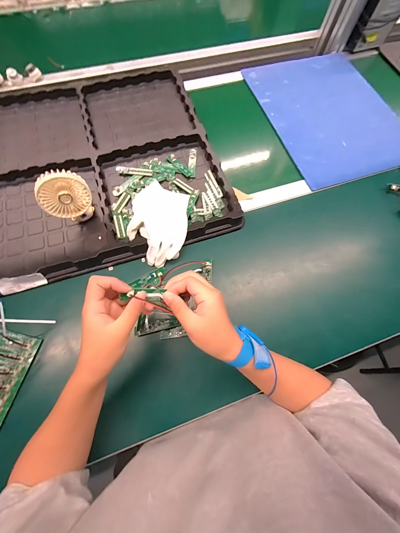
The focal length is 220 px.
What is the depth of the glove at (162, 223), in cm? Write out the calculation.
Edges: (156, 181), (156, 267)
Physical size ≈ 18.1 cm
Size in pixels = 267 - 181 = 86 px
Depth = focal length · physical size / size in pixels = 220 · 18.1 / 86 = 46.3 cm
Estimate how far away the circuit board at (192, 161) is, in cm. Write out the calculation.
Edges: (193, 148), (191, 178)
Physical size ≈ 7.3 cm
Size in pixels = √((193 - 191)² + (178 - 148)²) = 30 px
Depth = focal length · physical size / size in pixels = 220 · 7.3 / 30 = 53.5 cm
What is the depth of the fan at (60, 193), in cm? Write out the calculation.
Edges: (34, 196), (92, 196)
Physical size ≈ 11.3 cm
Size in pixels = 92 - 34 = 58 px
Depth = focal length · physical size / size in pixels = 220 · 11.3 / 58 = 42.9 cm
